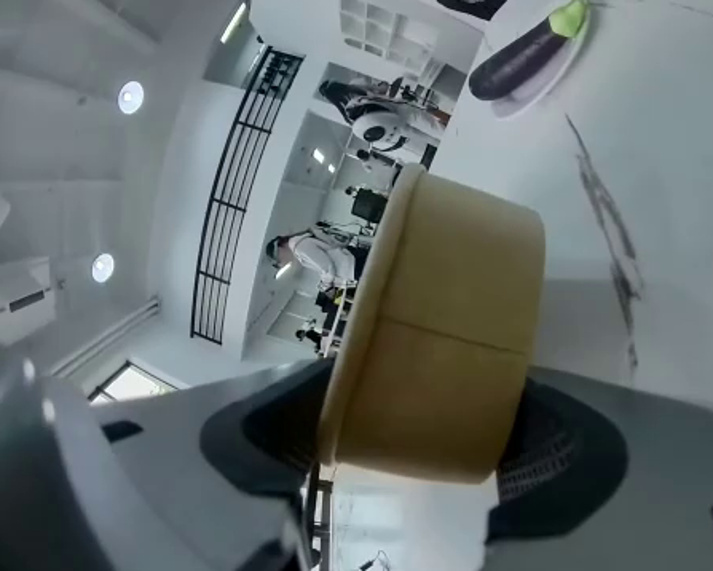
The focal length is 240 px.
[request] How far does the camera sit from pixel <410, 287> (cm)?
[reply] roughly 12.8 cm
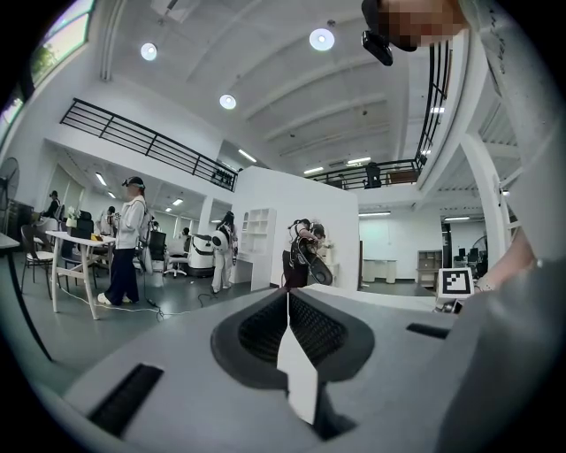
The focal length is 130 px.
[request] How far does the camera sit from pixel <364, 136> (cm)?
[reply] roughly 471.3 cm
